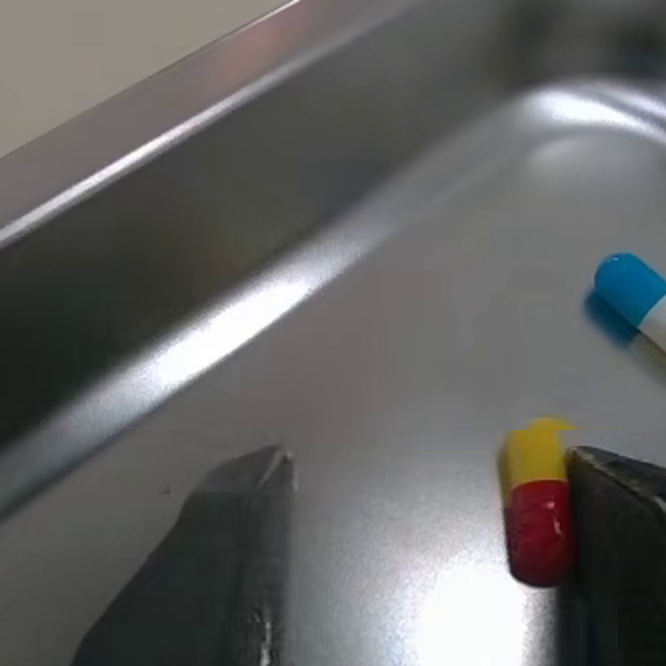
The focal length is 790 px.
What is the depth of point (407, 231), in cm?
12.9
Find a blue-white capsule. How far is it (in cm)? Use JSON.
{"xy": [631, 287], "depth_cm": 11.2}
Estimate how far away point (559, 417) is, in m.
0.112
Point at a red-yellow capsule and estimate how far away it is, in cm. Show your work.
Position in the image: (543, 547)
Opposite edges: (540, 421), (540, 585)
Apparent size = 585 - 421 = 164 px
Physical size ≈ 2.1 cm
Distance = focal length * physical size / apparent size = 790 * 2.1 / 164 = 10.1 cm
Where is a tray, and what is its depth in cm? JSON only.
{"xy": [325, 239], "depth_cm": 12.6}
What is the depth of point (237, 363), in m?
0.117
